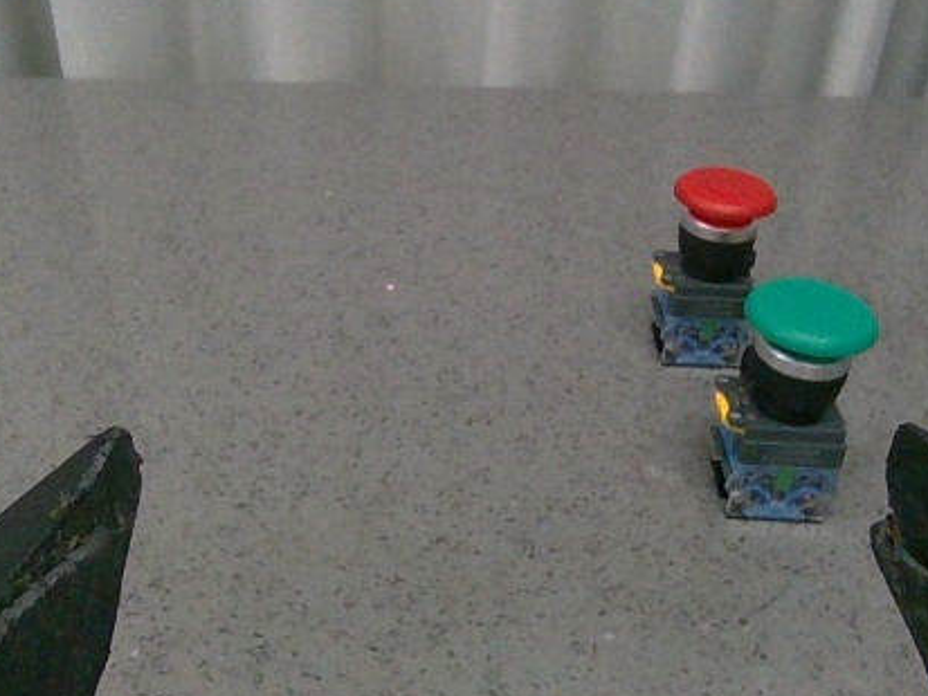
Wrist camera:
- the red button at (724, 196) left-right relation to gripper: right
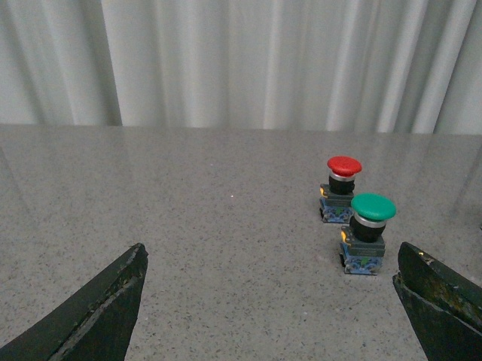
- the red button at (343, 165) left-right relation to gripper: right
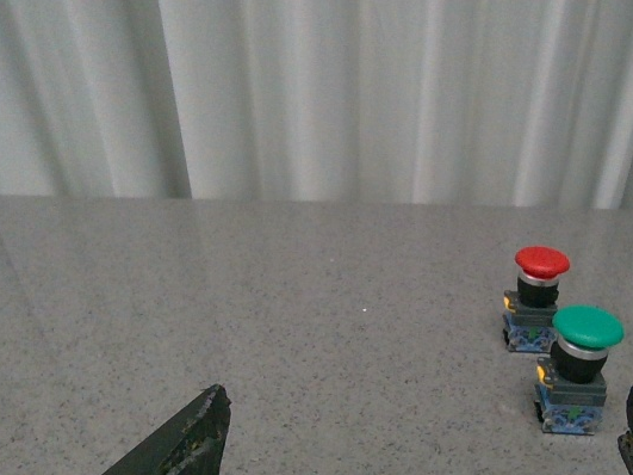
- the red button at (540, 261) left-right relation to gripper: right
